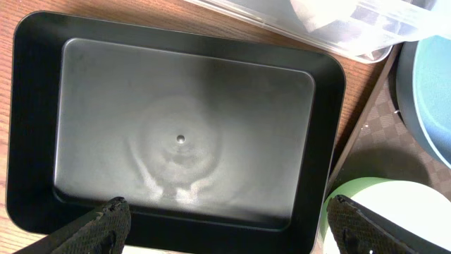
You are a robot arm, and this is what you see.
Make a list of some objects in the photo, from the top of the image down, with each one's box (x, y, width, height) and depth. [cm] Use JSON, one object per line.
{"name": "clear plastic container", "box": [185, 0, 266, 64], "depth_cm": 17.7}
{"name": "black rectangular tray", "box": [6, 12, 339, 241], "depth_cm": 23.0}
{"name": "blue bowl", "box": [397, 36, 54, 132], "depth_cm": 22.1}
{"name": "brown checkered mat", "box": [332, 71, 119, 129], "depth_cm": 23.0}

